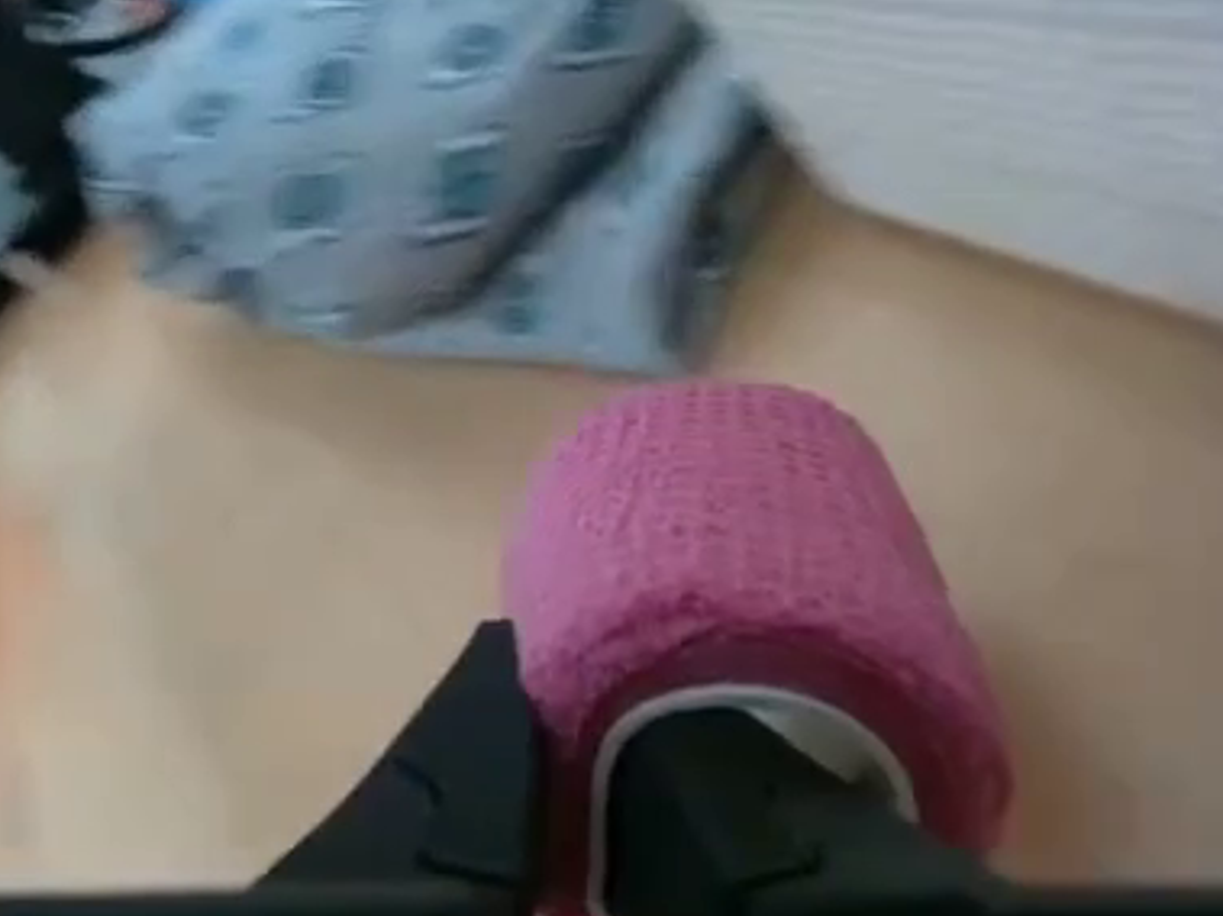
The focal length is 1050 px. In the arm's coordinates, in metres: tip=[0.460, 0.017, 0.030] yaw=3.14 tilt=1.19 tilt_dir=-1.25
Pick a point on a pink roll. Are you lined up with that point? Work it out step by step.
Pink roll: at (750, 611)
Going straight down, the gripper lands at: (575, 677)
Error right in the picture ~ 0.026 m
Error up in the picture ~ -0.012 m, ignoring height (the point only appears above the landing spot because of the viewpoint)
Picture right, in the arm's axes = (cos(yaw), sin(yaw)) = (cos(3.14), sin(3.14)) = (-1.000, 0.002)
Picture up, in the arm's axes = (-sin(yaw), cos(yaw)) = (-0.002, -1.000)
Move = error right * picture right + error up * picture up = 0.026 * (-1.000, 0.002) + (-0.012) * (-0.002, -1.000) = (-0.026, 0.012) m
New position = tip + move = (0.460, 0.017) + (-0.026, 0.012) = (0.434, 0.029) m
Distance to move = sqrt((-0.026)**2 + 0.012**2) = 0.029 m
Lined up (within 0.02 m)? 0.029 >= 0.02, so no
